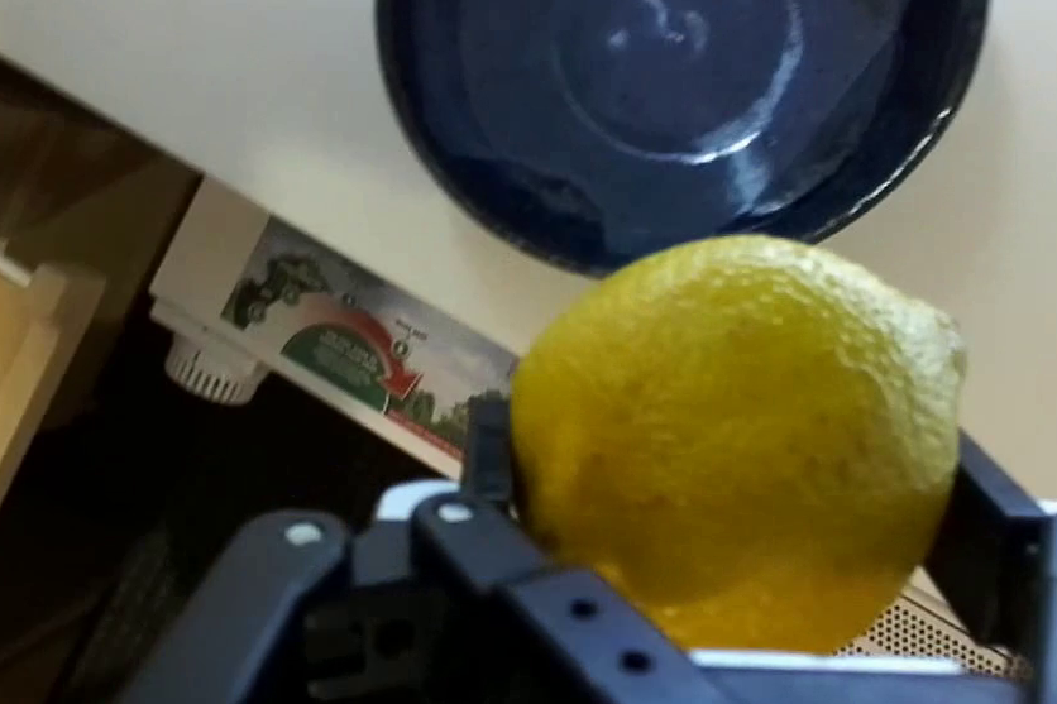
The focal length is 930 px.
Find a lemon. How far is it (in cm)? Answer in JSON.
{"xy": [735, 434], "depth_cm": 12.5}
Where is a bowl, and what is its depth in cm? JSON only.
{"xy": [501, 159], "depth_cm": 32.9}
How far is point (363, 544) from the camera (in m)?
0.121
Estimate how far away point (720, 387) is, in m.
0.127
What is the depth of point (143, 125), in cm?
37.9
